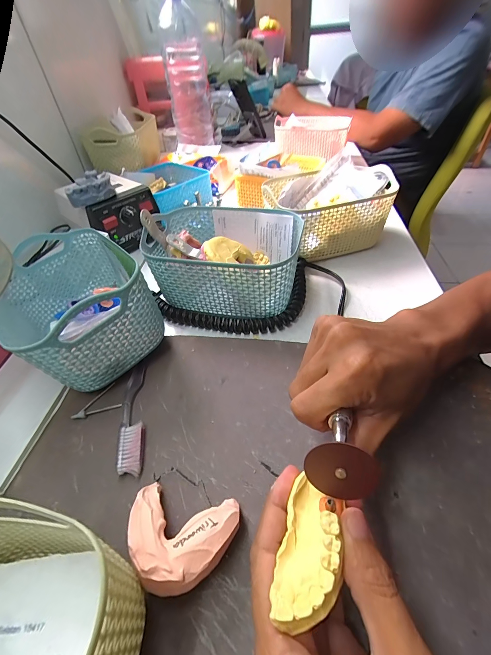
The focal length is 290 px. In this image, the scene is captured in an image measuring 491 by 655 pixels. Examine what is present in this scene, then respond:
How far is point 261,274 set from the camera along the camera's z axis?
0.271 m

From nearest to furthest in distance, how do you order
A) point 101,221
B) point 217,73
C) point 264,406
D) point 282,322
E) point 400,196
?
point 264,406, point 282,322, point 101,221, point 400,196, point 217,73

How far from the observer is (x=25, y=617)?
147 millimetres

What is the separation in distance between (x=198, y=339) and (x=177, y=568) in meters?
0.191

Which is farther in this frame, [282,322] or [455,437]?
[282,322]

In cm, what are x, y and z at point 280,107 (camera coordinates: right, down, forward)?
(10.5, -66.5, 84.9)

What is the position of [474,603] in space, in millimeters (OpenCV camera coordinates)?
(126, 152, 165)

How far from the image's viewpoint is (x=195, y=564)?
0.164 m

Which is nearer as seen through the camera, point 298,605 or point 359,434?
point 298,605

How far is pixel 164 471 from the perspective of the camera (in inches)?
8.77

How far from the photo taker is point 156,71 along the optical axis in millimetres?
643

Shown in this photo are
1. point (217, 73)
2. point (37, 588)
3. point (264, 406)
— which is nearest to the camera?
point (37, 588)

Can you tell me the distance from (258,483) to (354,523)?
0.085 m

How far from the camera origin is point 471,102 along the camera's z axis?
0.729 m

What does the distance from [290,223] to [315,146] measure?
429mm

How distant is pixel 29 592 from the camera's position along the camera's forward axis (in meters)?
0.153

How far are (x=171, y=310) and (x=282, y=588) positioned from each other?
0.265 metres

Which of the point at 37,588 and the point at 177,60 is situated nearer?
the point at 37,588

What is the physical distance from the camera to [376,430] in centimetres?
17.8

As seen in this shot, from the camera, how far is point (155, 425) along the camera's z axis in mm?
250

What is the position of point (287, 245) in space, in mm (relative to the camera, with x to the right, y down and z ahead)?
(51, -100, 351)

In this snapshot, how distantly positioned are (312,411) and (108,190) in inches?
15.51

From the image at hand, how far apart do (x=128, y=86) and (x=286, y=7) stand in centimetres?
212.8
